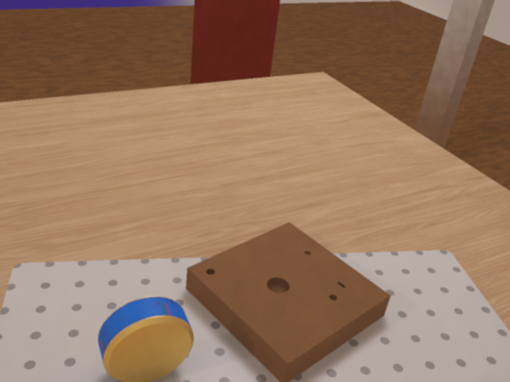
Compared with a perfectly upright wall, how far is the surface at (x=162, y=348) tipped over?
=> 0°
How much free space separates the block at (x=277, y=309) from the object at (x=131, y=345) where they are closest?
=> 0.054 m
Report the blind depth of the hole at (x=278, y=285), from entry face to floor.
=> 0.010 m
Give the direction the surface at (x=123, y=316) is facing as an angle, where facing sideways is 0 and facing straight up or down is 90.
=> 61°
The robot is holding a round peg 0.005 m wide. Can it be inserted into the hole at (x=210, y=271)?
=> yes
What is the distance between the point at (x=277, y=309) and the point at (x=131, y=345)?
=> 0.166 m
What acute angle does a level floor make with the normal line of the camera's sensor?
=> 32°
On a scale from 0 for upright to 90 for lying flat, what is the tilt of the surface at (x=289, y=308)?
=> 90°
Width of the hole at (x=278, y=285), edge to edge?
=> 0.026 m
